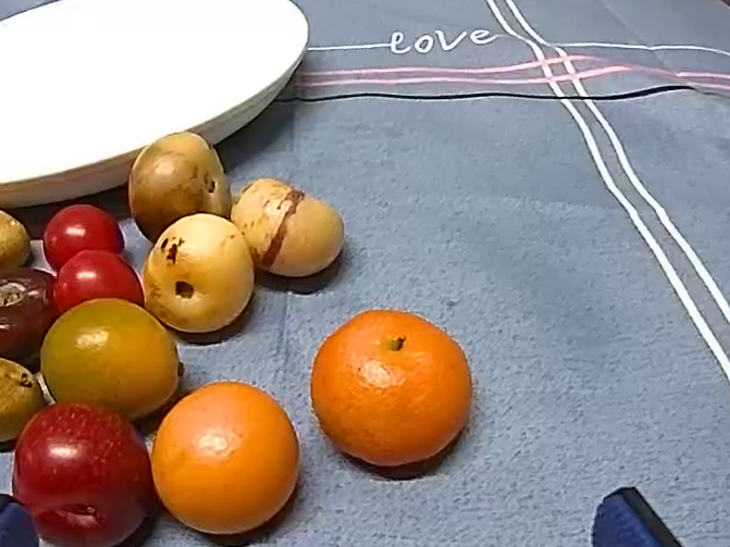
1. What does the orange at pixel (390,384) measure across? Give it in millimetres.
approximately 42 mm
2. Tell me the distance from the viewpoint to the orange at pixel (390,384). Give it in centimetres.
approximately 16.7 cm
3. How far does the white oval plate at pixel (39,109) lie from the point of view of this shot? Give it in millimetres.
approximately 359 mm
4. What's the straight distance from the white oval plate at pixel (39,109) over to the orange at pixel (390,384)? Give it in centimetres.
approximately 29.7 cm
